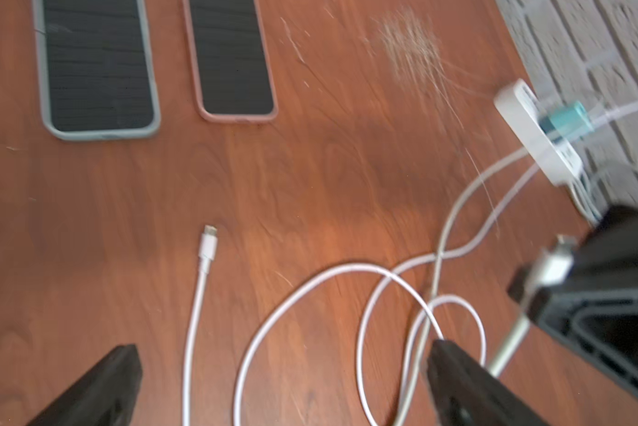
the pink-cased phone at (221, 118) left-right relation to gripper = left
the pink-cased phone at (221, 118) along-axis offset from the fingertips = 0.202 meters
